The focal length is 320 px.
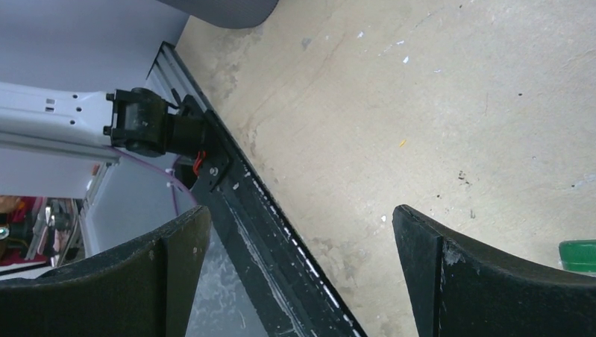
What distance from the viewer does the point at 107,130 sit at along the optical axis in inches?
16.70

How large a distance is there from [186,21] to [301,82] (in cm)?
42.3

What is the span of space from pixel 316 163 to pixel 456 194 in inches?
6.46

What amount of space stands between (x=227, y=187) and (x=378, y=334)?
298mm

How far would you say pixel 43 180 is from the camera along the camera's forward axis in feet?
3.136

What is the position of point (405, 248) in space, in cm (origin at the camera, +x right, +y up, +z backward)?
(4.4, -3.3, -13.1)

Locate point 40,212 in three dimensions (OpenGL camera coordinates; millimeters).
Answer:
(-1096, -186, -1370)

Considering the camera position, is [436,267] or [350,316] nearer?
[436,267]

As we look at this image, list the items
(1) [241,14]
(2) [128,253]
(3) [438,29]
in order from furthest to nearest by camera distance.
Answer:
(1) [241,14] > (3) [438,29] > (2) [128,253]

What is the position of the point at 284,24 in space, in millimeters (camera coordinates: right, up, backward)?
(-19, 206, -464)

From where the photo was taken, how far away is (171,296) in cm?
10.6

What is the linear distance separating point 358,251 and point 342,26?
0.873 ft

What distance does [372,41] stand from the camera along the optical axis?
36.2 centimetres

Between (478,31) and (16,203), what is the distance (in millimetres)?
1829

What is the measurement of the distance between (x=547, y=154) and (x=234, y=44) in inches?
18.26

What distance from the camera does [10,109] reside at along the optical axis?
379mm

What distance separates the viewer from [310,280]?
372 mm

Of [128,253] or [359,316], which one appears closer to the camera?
[128,253]

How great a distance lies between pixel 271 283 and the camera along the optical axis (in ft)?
1.334

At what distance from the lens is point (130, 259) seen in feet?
0.277

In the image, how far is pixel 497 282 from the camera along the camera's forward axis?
6.8 cm

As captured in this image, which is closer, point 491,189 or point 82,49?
point 491,189

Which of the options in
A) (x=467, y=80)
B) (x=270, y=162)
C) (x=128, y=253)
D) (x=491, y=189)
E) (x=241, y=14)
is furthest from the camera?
(x=241, y=14)
